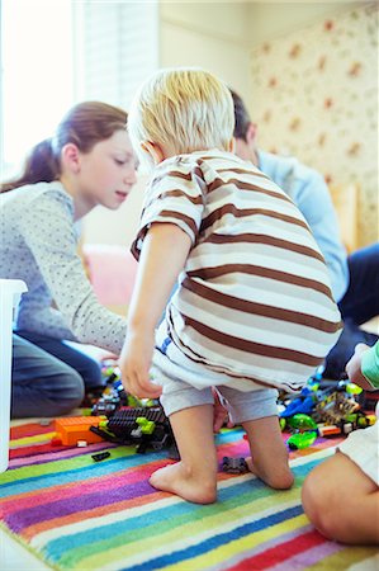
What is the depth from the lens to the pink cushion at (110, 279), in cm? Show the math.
Edge pixels: (109, 245), (109, 307)
Physical size parallel to the image plane ≈ 24.1 cm
Size in the image = 307 − 245 = 62 px
Focal length ≈ 630 px
Depth = focal length × physical size ÷ size in the image = 630 × 24.1 ÷ 62 = 244.9 cm
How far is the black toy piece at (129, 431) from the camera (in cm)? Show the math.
Edge pixels: (90, 429), (174, 438)
Physical size parallel to the image plane ≈ 14.9 cm
Size in the image = √((174 − 90)² + (438 − 429)²) = 84 px
Depth = focal length × physical size ÷ size in the image = 630 × 14.9 ÷ 84 = 111.8 cm
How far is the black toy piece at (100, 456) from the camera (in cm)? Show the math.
Edge pixels: (92, 459), (110, 453)
Physical size parallel to the image plane ≈ 3.1 cm
Size in the image = √((110 − 92)² + (459 − 453)²) = 19 px
Depth = focal length × physical size ÷ size in the image = 630 × 3.1 ÷ 19 = 102.8 cm
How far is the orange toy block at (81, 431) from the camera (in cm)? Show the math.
Edge pixels: (53, 422), (102, 420)
Physical size parallel to the image plane ≈ 8.8 cm
Size in the image = √((102 − 53)² + (422 − 420)²) = 49 px
Depth = focal length × physical size ÷ size in the image = 630 × 8.8 ÷ 49 = 113.1 cm
